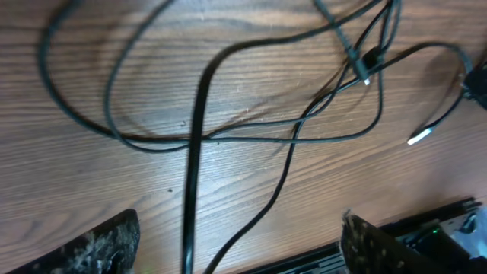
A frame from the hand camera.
end effector advance needed to reach the white-tipped plug near [416, 136]: 23.0 centimetres
fingertip-to-white-tipped plug near [416, 136] lateral offset: right 23.5 centimetres
